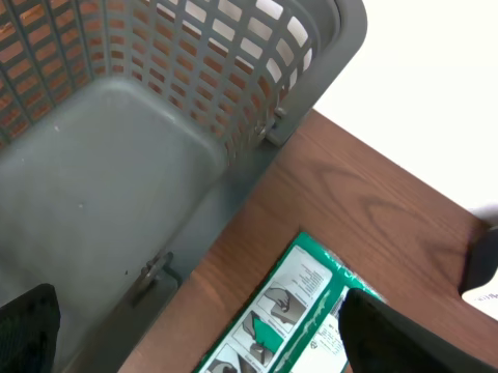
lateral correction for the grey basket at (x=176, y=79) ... left
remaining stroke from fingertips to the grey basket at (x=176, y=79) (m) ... 0.387
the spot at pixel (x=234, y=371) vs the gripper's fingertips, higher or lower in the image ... lower
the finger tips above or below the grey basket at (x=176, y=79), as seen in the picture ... below
